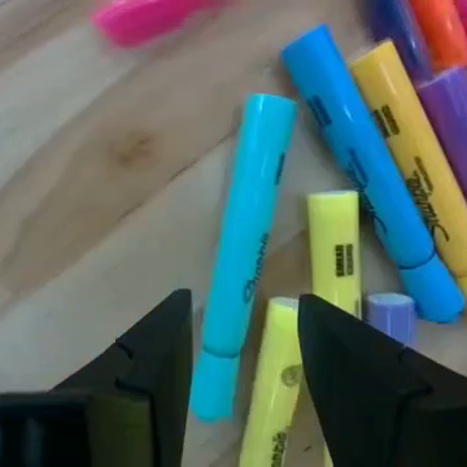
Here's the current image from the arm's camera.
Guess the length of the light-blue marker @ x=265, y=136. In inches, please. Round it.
Looks like 5 in.
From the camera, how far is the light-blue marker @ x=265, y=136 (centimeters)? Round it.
The depth is 14 cm.
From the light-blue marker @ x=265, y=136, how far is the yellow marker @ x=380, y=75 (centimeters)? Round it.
I'd say 5 cm.
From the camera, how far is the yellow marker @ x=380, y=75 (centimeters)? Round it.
I'd estimate 14 cm.
